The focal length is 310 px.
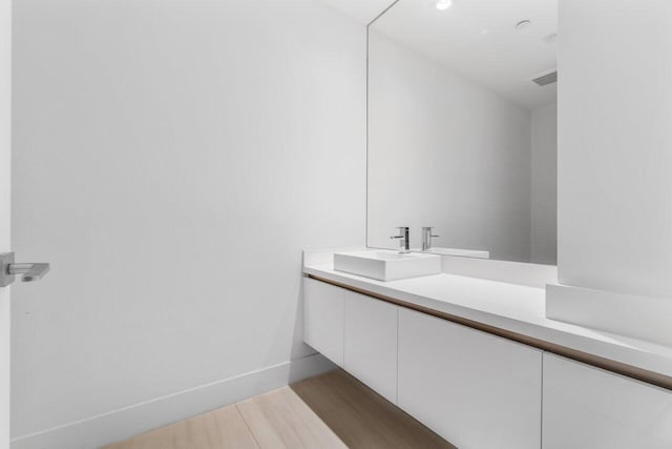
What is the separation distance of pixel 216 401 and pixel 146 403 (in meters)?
0.32

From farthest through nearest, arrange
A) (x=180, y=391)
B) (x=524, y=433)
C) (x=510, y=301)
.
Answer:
(x=180, y=391), (x=510, y=301), (x=524, y=433)

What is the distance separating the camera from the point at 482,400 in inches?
36.2

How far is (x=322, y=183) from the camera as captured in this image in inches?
75.3

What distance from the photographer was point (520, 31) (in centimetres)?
129

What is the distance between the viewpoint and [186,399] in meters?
1.49

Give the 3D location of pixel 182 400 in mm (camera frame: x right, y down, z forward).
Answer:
(-737, 840, 1479)

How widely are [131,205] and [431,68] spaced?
167 centimetres

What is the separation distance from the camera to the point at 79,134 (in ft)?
4.10

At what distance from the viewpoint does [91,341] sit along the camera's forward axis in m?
1.28

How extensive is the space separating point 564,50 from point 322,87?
4.32 ft

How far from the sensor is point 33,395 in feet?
3.87

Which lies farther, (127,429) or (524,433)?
(127,429)

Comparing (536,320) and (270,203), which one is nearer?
(536,320)

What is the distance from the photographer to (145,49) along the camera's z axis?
1381 millimetres

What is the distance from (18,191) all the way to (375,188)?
67.2 inches

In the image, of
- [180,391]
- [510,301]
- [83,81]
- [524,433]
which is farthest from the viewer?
[180,391]

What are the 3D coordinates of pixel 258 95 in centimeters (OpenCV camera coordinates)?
(-42, -70, 168)

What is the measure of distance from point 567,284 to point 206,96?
1660 mm

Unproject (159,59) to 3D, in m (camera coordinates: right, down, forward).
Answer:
(-0.81, -0.75, 1.41)

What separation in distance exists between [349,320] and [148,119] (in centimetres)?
130

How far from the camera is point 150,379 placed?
1.41m
